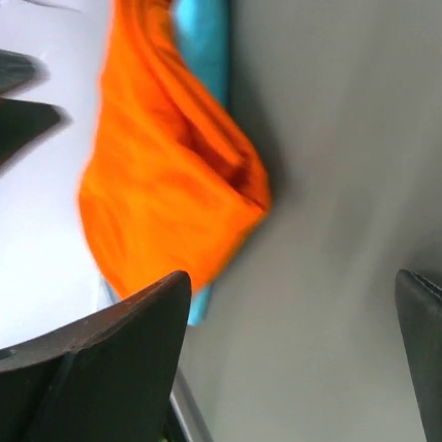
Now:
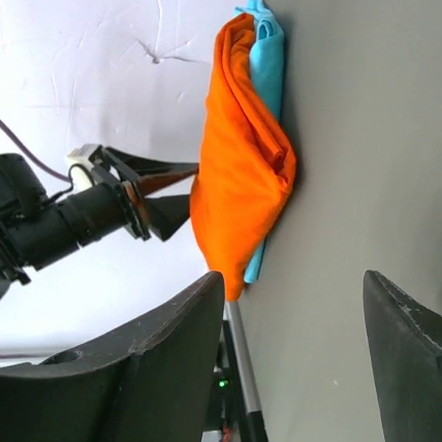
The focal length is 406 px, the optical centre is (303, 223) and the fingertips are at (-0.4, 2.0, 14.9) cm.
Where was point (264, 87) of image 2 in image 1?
[202, 61]
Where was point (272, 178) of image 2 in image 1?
[232, 199]
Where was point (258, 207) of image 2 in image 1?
[211, 239]
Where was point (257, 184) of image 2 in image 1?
[205, 207]
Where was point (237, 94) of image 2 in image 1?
[160, 72]
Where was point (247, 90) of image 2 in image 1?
[175, 66]
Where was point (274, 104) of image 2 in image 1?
[218, 88]
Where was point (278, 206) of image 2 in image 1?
[241, 239]
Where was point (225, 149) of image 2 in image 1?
[143, 153]
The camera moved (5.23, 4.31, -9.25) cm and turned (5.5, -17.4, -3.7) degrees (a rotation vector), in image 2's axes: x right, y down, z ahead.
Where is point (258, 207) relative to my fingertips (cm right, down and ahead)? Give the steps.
Same point in image 1: (211, 239)
Lens distortion: small
Corrected for the turn = (211, 239) rotated by (-5.5, 17.4, 3.7) degrees = (334, 276)
Shift in x = 334 − 258 = 76 px
Pixels from centre = 334 − 303 = 31 px
Depth = (focal length × move right − pixels from centre × move ahead) ÷ shift = (406 × 5.23 − 31 × (-9.25)) ÷ 76 = (2123.38 − (-286.75)) ÷ 76 = 2410.13 ÷ 76 = 31.7 cm
Right of the camera = (x − centre x) × depth ÷ focal length = (258 − 303) × 31.7 ÷ 406 = -3.5 cm
Down from the camera = (y − centre y) × depth ÷ focal length = (207 − 223) × 31.7 ÷ 406 = -1.2 cm
From the fingertips = (right, down, depth) − fingertips = (-3.5, -1.2, 31.7) − (-0.4, 2.0, 14.9) = (-3.1, -3.2, 16.8) cm
Is that point where the fingertips would close? no
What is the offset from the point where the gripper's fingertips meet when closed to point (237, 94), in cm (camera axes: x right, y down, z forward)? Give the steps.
Same point in image 1: (160, 72)
Lens distortion: small
Corrected for the turn = (160, 72) rotated by (-5.5, 17.4, 3.7) degrees = (299, 117)
Shift in x = 299 − 237 = 62 px
Pixels from centre = 299 − 303 = -4 px
Depth = (focal length × move right − pixels from centre × move ahead) ÷ shift = (406 × 5.23 − (-4) × (-9.25)) ÷ 62 = (2123.38 − 37) ÷ 62 = 2086.38 ÷ 62 = 33.7 cm
Right of the camera = (x − centre x) × depth ÷ focal length = (237 − 303) × 33.7 ÷ 406 = -5.5 cm
Down from the camera = (y − centre y) × depth ÷ focal length = (94 − 223) × 33.7 ÷ 406 = -10.7 cm
From the fingertips = (right, down, depth) − fingertips = (-5.5, -10.7, 33.7) − (-0.4, 2.0, 14.9) = (-5.1, -12.7, 18.8) cm
Is that point where the fingertips would close? no
